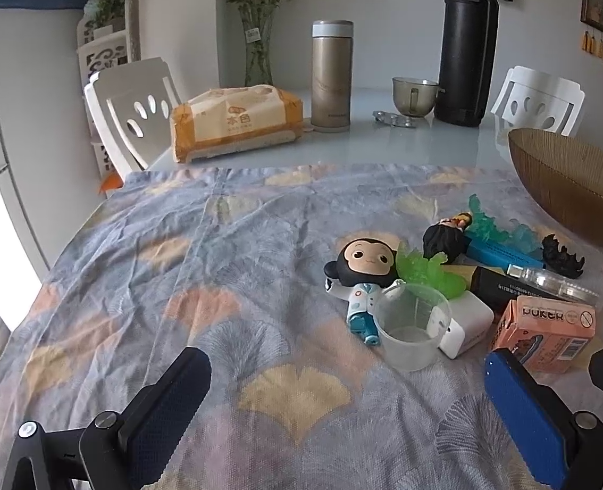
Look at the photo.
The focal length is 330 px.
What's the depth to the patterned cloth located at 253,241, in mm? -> about 270 mm
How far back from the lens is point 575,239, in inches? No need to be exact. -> about 10 in
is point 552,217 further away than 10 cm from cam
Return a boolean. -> true
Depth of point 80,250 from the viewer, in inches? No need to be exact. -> about 11 in
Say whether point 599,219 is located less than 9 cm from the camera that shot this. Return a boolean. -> false
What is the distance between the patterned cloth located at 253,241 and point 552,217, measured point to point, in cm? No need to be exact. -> about 30 cm
